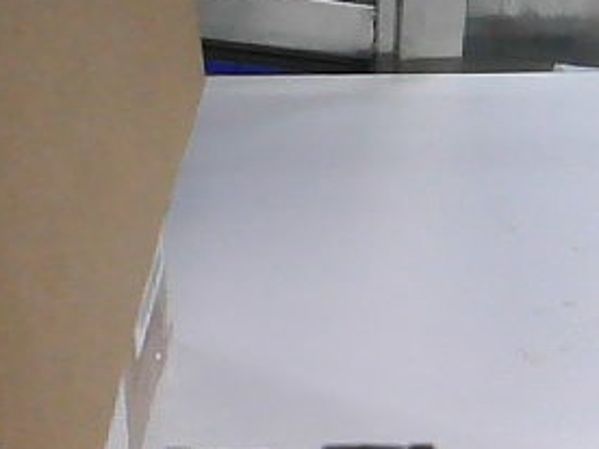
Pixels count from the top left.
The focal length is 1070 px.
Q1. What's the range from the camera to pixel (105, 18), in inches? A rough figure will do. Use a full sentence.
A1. Pixel (105, 18) lies at roughly 10in from the camera.

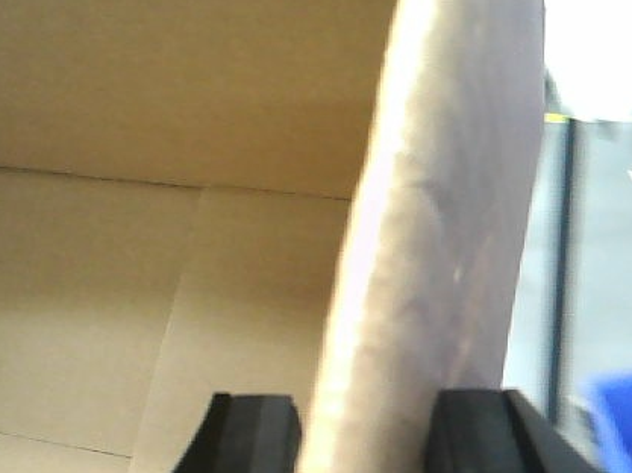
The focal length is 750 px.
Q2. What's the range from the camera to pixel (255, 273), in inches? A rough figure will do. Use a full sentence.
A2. Pixel (255, 273) lies at roughly 13in from the camera.

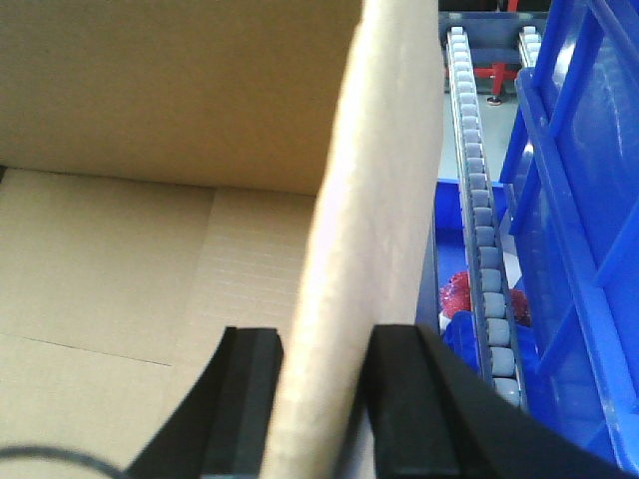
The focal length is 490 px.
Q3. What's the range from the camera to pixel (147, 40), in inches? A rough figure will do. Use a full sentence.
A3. Pixel (147, 40) lies at roughly 9in from the camera.

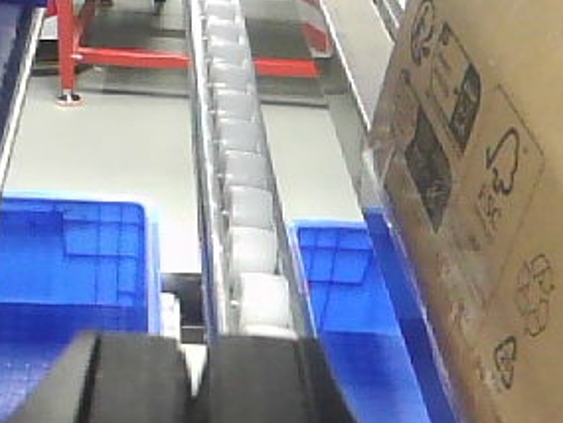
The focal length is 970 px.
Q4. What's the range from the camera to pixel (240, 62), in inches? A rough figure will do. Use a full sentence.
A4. Pixel (240, 62) lies at roughly 26in from the camera.

